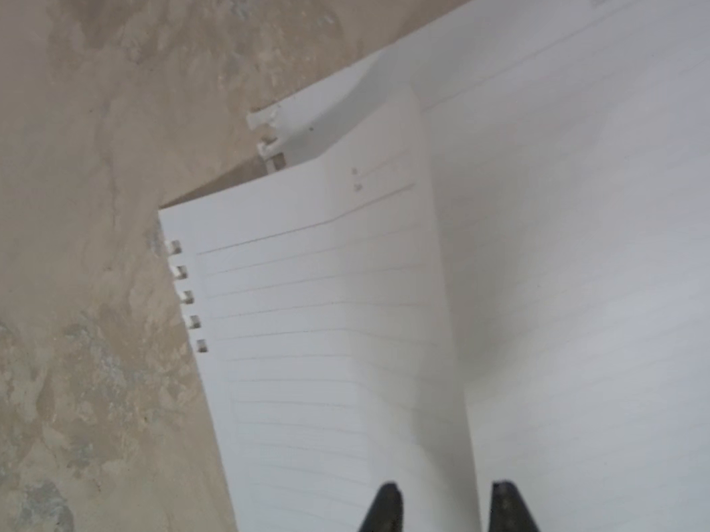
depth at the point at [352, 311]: 7 inches
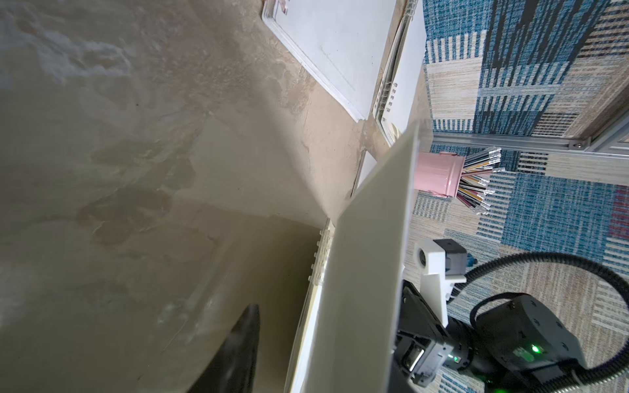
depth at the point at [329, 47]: 8 inches
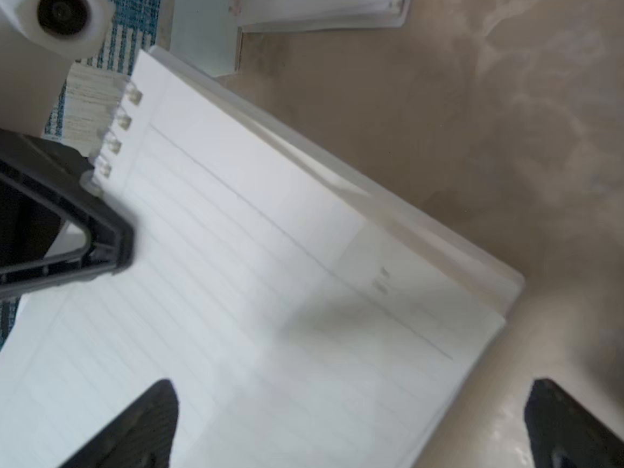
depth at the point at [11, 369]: 7 inches
